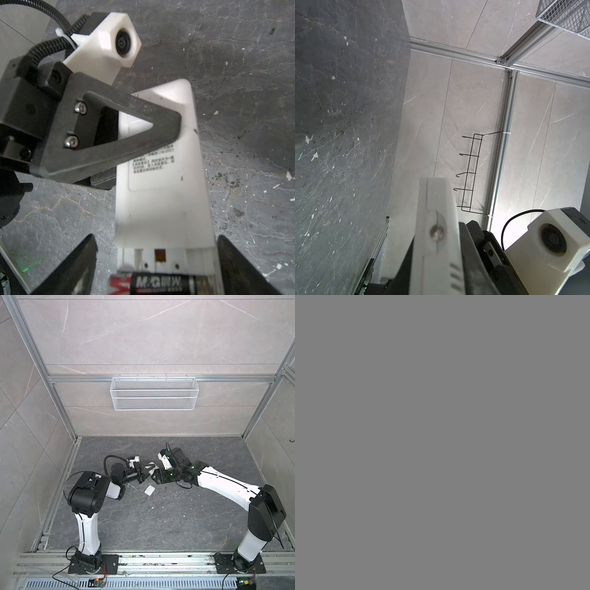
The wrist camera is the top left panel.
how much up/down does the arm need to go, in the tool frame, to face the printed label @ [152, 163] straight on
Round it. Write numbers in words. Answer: Up by four centimetres
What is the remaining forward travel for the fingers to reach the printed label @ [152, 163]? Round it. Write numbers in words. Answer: Two centimetres
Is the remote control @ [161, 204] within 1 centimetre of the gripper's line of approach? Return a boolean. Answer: False
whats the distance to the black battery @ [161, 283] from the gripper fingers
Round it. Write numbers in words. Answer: Two centimetres
